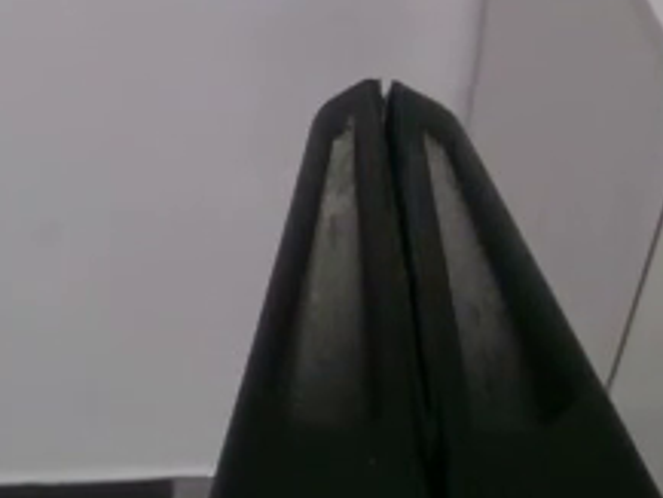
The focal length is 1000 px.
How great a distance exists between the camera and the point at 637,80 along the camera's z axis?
1.214 ft

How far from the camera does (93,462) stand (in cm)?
99.9

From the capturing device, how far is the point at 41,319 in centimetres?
83.9

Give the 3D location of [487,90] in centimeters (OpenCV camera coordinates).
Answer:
(9.9, -10.2, 63.9)

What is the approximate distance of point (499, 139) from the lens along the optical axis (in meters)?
0.600

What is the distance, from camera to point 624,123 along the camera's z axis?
0.386m

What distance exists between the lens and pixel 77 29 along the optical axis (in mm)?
636

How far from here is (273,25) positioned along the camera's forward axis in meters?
0.642

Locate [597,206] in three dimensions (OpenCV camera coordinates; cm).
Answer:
(11.3, -1.9, 43.2)

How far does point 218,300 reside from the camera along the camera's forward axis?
835 millimetres

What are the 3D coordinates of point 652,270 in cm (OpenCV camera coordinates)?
(12.1, 0.7, 38.5)

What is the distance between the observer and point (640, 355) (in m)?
0.423
